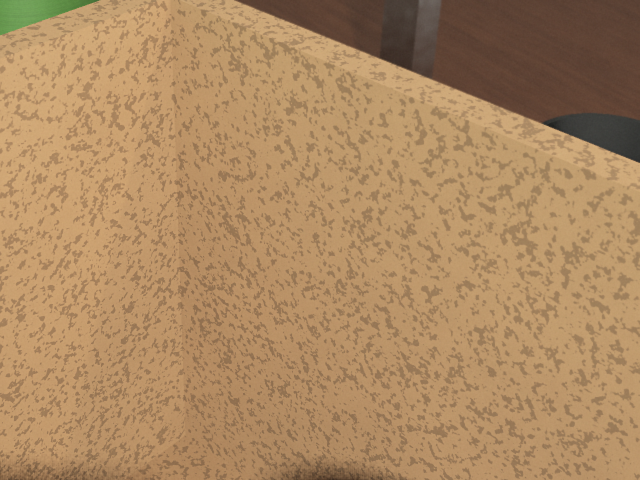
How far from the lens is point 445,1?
264.7 centimetres

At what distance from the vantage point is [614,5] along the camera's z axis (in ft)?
8.780

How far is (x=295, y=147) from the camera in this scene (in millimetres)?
370

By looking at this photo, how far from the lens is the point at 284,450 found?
455mm

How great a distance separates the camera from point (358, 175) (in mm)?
356

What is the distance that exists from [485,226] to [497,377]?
0.055 metres

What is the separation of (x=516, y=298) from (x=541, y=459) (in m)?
0.060

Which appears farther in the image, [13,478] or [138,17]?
[13,478]

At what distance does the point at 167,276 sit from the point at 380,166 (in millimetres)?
133

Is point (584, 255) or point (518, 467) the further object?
point (518, 467)

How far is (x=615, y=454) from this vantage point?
0.333m

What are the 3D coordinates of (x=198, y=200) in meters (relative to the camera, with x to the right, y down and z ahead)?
(-0.047, -0.015, 0.420)

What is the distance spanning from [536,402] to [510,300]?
3.7cm

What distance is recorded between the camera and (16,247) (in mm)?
372

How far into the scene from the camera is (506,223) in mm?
323

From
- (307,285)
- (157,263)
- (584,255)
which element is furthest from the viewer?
(157,263)

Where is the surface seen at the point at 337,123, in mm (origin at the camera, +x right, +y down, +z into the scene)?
(6, -38, 352)

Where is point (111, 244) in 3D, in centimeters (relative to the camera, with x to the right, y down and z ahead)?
(-7.9, 0.2, 41.0)

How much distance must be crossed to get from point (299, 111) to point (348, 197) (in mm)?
33

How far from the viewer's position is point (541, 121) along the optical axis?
2166 mm

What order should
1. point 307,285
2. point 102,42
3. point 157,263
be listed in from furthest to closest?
point 157,263 > point 307,285 > point 102,42

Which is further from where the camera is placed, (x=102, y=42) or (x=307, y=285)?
(x=307, y=285)

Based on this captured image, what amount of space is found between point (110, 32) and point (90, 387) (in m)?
0.149
